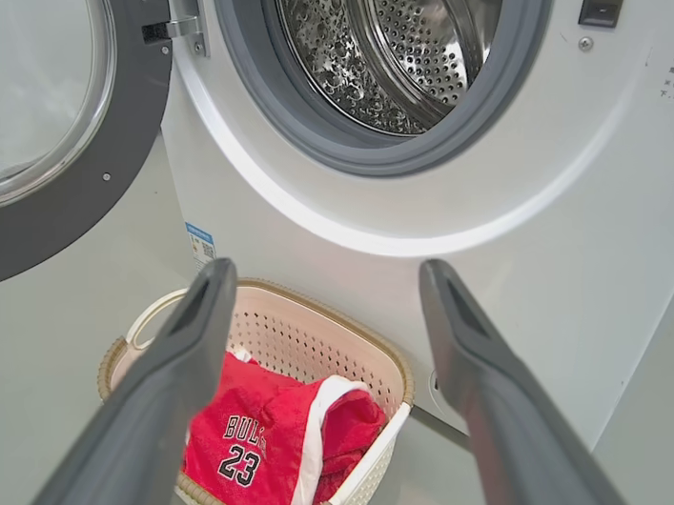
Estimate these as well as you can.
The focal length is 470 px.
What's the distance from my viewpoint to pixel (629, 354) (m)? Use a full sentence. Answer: Along the camera's viewing axis, pixel (629, 354) is 0.347 m out.
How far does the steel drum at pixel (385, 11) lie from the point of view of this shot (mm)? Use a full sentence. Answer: The steel drum at pixel (385, 11) has a depth from the camera of 710 mm.
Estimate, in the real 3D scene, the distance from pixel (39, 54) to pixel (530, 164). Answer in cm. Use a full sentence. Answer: Measured in 3D, the distance from pixel (39, 54) to pixel (530, 164) is 41.9 cm.
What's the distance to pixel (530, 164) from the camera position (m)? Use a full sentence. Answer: The estimated depth of pixel (530, 164) from the camera is 0.346 m.
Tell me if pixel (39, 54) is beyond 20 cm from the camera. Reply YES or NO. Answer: YES
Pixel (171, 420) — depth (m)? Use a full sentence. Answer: In camera coordinates, pixel (171, 420) has a depth of 0.072 m.
